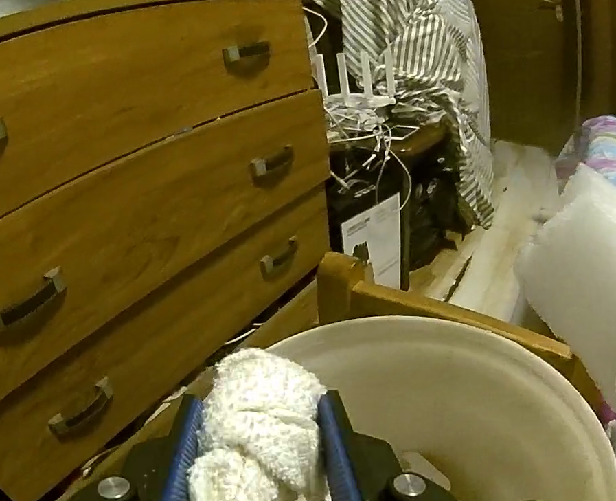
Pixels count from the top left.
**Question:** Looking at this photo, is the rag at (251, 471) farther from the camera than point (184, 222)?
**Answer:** No

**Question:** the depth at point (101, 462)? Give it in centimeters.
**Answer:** 49.6

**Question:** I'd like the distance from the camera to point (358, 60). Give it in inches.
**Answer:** 46.4

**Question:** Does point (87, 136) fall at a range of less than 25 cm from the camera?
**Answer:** No

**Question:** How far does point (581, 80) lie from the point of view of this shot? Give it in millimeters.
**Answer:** 1846

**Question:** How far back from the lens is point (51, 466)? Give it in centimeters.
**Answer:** 42.8

